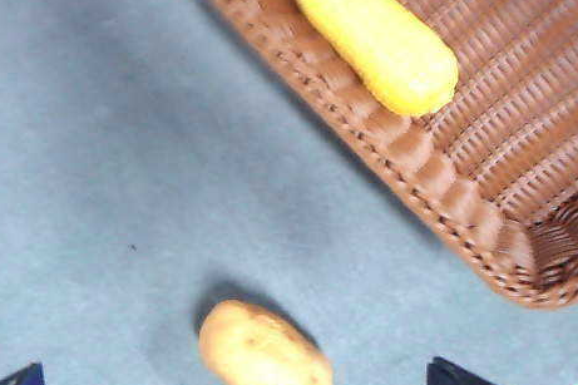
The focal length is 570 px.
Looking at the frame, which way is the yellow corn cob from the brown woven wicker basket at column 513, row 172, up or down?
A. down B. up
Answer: B. up
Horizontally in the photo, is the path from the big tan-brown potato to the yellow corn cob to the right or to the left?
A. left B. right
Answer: B. right
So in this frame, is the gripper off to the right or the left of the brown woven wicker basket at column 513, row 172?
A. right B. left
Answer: B. left
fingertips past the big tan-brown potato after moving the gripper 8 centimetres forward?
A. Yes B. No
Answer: B. No
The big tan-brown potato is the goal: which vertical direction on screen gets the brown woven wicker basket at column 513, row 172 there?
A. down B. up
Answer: A. down
